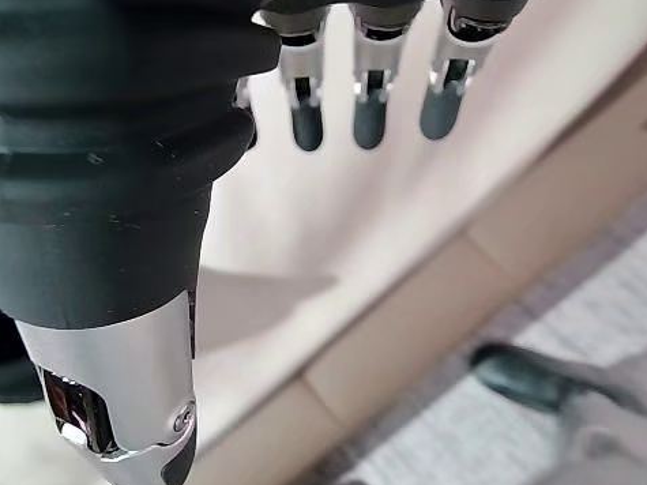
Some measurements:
Report the depth value at the surface at 598,462.
(A) 24.1 centimetres (B) 13.8 centimetres (C) 7.9 centimetres
A
What's the depth to the surface at 275,282?
(A) 9.0 centimetres (B) 32.9 centimetres (C) 17.2 centimetres (D) 63.2 centimetres
B
Depth check: which is nearer the camera, the surface at 557,185 or the surface at 78,240?
(A) the surface at 78,240 (B) the surface at 557,185
A
camera to the surface at 632,94 distance pls
(A) 118.1 centimetres (B) 37.9 centimetres (C) 66.9 centimetres
B
Estimate depth: the surface at 266,185.
(A) 15.3 centimetres (B) 28.8 centimetres
B
How far does the camera sit from the surface at 288,331?
(A) 36.9 centimetres (B) 17.3 centimetres (C) 78.8 centimetres
A
Estimate the distance that separates the surface at 266,185 and the surface at 275,282.
(A) 8.0 centimetres (B) 2.0 centimetres (C) 4.0 centimetres (D) 1.0 centimetres
A
